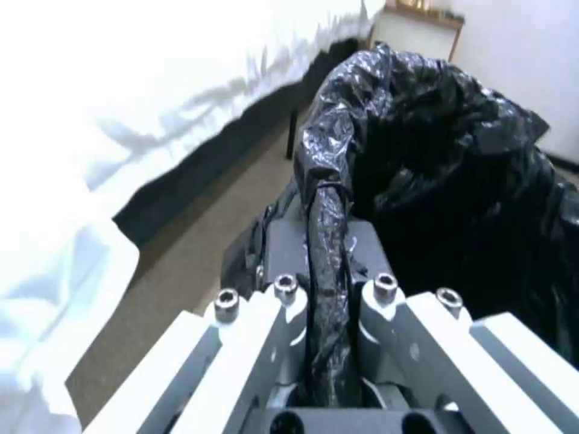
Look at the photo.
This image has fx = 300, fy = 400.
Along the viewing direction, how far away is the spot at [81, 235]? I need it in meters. Its depth is about 0.191 m.
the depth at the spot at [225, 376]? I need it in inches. It's 2.6 in away.
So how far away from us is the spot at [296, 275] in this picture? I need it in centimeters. The spot at [296, 275] sits about 9.7 cm away.
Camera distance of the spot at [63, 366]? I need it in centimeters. I'd estimate 18.5 cm.
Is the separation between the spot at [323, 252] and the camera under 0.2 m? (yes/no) Yes
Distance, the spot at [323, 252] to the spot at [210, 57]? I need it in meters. That's roughly 0.380 m.
